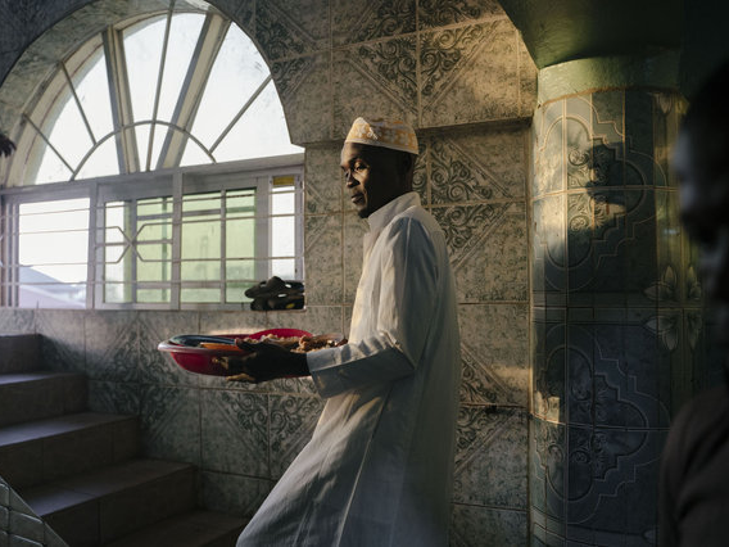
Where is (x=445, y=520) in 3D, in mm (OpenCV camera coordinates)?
(256, 774, 1824)

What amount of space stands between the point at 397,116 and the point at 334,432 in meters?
1.97

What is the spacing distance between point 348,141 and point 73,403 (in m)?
3.40

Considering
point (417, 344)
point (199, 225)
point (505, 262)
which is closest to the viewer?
point (417, 344)

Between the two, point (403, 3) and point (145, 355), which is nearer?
point (403, 3)

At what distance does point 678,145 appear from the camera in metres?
0.45

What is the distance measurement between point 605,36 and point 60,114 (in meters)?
4.76

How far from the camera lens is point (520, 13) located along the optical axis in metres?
2.22

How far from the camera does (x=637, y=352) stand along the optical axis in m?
2.25

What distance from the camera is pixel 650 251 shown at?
2.25 meters

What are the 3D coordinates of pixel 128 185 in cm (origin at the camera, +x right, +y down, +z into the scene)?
(-190, -71, 472)

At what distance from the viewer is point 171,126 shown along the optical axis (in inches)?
178

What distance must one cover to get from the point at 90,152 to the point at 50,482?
8.96 feet

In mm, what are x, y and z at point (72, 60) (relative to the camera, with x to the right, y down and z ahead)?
(-2528, -1840, 5086)

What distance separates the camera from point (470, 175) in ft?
10.1

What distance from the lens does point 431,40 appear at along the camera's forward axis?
311 centimetres

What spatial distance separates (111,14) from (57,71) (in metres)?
0.93

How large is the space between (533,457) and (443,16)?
2.28 meters

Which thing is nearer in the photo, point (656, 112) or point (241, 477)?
point (656, 112)

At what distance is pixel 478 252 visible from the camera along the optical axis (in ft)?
9.99

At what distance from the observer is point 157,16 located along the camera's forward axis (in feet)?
15.4

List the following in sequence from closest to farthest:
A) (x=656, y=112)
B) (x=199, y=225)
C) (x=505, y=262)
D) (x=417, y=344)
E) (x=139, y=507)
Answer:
(x=417, y=344) < (x=656, y=112) < (x=505, y=262) < (x=139, y=507) < (x=199, y=225)

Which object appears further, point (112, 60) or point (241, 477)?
point (112, 60)
